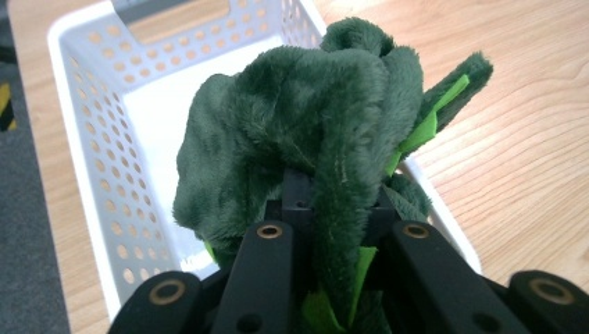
camera range to the white perforated plastic basket @ x=84, y=118: 18.8 centimetres
range to pixel x=114, y=91: 25.4 centimetres
measured depth of pixel x=313, y=46: 21.7 centimetres
range to pixel x=448, y=258: 6.3 centimetres
pixel x=114, y=91–the white perforated plastic basket @ x=84, y=118 distance: 7.7 centimetres
depth at pixel x=267, y=176: 11.5 centimetres
